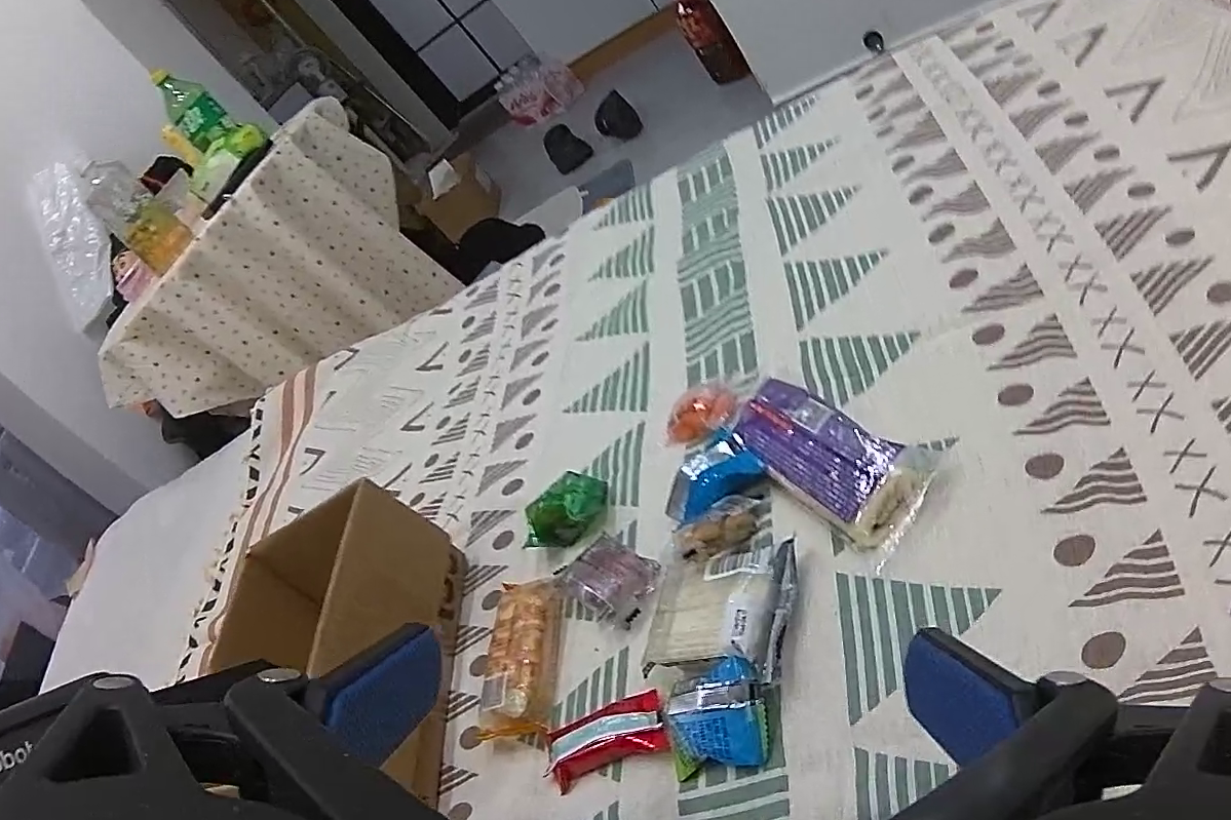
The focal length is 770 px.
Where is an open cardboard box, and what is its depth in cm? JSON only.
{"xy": [361, 583], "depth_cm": 40.0}
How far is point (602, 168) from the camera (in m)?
2.007
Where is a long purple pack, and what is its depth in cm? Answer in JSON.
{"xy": [829, 460], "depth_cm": 35.1}
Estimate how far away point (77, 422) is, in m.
1.448
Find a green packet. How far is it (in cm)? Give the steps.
Position in the image: (567, 508)
Edge pixels: (566, 472), (566, 547)
Size in the image = 547 − 472 = 75 px
Real size ≈ 4.5 cm
Depth = focal length × real size / size in the image = 770 × 4.5 / 75 = 46.2 cm
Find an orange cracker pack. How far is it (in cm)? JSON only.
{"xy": [523, 660], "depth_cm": 38.6}
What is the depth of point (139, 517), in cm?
112.3
